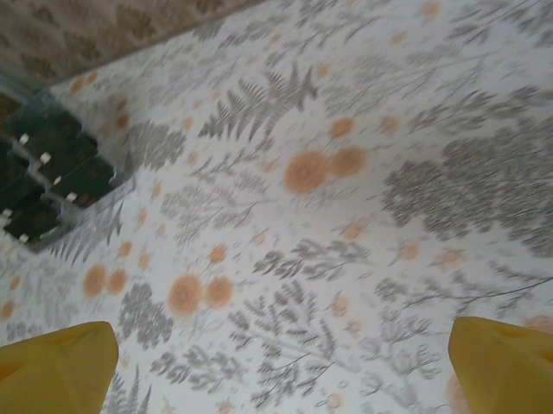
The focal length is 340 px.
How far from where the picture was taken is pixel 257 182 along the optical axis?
349 mm

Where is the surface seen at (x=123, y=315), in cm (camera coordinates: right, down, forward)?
(-17.0, 11.9, 36.8)

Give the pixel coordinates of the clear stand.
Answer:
[52, 172]

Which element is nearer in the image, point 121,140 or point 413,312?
point 413,312

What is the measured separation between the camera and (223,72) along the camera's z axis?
0.440m

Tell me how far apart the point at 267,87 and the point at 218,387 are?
1.035 ft

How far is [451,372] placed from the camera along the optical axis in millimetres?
220

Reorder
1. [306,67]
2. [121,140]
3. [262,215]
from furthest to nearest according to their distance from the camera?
[121,140] → [306,67] → [262,215]

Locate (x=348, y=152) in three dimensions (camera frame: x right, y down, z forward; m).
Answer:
(0.065, -0.051, 0.314)

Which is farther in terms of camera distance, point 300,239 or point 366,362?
point 300,239

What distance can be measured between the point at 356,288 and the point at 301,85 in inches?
8.89

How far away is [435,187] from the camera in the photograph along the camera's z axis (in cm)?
26.7

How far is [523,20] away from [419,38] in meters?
0.082

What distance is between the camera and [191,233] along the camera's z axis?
36.5 centimetres

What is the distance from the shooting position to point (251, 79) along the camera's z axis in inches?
16.15

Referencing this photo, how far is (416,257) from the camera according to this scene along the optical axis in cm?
25.5

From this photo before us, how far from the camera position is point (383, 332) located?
0.247 meters

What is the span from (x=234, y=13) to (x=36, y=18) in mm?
363
